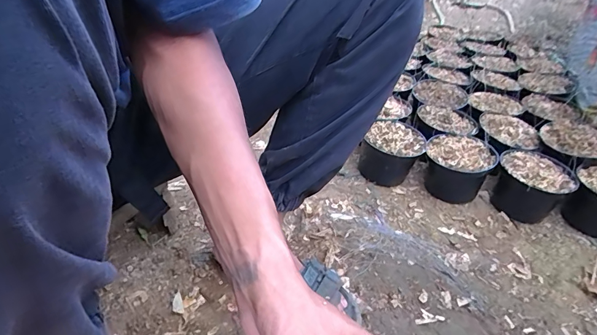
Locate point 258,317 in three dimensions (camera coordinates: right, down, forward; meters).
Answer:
(-0.028, 0.104, 0.257)

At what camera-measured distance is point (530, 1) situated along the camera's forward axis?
2.306m

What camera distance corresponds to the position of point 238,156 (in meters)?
0.309

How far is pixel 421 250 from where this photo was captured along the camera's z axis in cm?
70.9

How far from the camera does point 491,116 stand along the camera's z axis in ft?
3.061

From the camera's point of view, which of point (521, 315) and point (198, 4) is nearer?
point (198, 4)

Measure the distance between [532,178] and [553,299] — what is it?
22.9cm

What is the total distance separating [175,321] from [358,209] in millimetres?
410

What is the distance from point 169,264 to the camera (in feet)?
2.100

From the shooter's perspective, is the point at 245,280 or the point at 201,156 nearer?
the point at 245,280

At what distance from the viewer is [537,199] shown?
0.743 m

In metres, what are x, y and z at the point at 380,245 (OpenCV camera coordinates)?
(0.155, 0.148, 0.706)

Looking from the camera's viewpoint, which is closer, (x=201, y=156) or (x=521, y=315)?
(x=201, y=156)

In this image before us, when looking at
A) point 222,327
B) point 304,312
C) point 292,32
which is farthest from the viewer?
point 222,327

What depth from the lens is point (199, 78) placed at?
32.7cm

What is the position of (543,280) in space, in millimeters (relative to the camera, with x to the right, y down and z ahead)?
(449, 207, 682)

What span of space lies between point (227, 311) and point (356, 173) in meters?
0.435

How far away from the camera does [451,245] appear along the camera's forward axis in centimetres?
73.3

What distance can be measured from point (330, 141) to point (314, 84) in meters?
0.085

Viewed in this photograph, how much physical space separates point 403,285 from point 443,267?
0.090m

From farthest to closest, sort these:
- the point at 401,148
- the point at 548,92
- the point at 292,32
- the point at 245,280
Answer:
the point at 548,92
the point at 401,148
the point at 292,32
the point at 245,280

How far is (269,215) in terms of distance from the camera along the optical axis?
28.9 cm

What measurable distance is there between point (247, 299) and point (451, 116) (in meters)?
0.824
